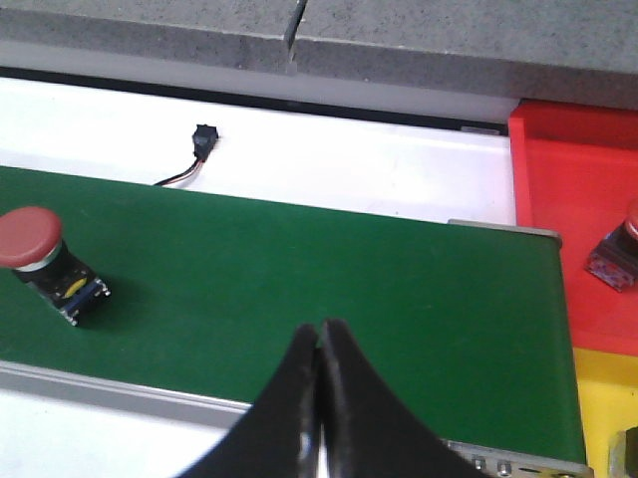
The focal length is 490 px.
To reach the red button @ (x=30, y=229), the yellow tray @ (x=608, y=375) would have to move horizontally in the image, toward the left.
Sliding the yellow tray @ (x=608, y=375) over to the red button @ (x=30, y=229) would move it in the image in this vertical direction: up.
